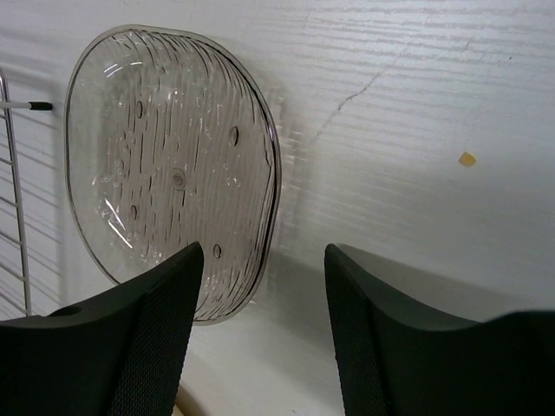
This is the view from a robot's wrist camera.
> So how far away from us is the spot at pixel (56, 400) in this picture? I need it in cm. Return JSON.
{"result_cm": 5.5}
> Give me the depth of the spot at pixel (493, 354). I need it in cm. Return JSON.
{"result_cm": 3.8}
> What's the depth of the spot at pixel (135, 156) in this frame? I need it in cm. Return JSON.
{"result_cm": 20.2}
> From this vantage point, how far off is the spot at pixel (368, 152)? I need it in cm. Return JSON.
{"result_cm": 13.6}
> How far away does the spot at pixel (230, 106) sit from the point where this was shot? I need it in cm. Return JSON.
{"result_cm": 16.3}
